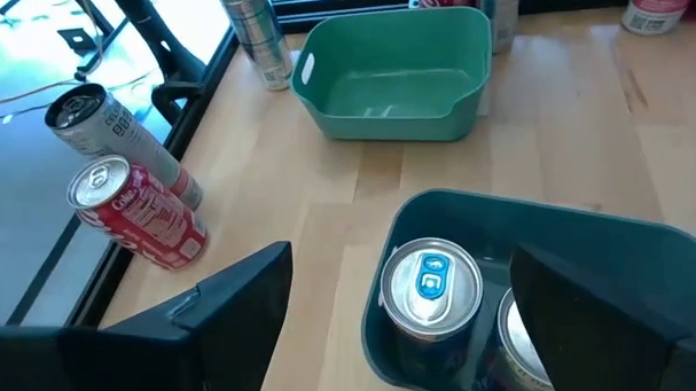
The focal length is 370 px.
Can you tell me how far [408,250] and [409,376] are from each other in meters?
0.136

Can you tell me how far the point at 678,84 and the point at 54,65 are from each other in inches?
130.93

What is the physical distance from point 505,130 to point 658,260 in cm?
19.7

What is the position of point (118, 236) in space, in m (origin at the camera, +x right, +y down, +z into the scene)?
(-0.199, 0.036, 0.323)

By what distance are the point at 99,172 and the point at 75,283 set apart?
152.2cm

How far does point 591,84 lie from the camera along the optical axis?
410 millimetres

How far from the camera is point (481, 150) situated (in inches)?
15.50

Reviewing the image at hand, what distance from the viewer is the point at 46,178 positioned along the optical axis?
191.5 centimetres

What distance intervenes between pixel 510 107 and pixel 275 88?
12.14 inches

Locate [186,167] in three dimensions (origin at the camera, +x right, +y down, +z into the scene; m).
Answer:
(-0.207, -0.035, 0.477)

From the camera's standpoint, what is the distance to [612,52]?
1.408 ft

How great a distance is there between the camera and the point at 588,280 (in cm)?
7.7

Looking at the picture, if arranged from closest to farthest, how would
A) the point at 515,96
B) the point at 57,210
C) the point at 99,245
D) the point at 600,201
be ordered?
the point at 600,201, the point at 515,96, the point at 99,245, the point at 57,210

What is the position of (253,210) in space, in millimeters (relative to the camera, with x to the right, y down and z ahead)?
(-105, 17, 416)

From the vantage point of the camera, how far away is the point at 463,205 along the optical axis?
28.6 centimetres

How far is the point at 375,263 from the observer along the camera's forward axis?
1.147 ft

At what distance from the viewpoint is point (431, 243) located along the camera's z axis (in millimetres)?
204

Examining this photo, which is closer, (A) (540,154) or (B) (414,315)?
(B) (414,315)

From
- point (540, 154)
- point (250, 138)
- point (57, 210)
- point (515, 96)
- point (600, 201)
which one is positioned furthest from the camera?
point (57, 210)

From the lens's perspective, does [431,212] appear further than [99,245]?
No

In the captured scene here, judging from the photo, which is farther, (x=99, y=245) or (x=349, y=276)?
(x=99, y=245)

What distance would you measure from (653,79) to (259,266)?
1.612 feet

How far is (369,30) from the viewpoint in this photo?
0.452 m
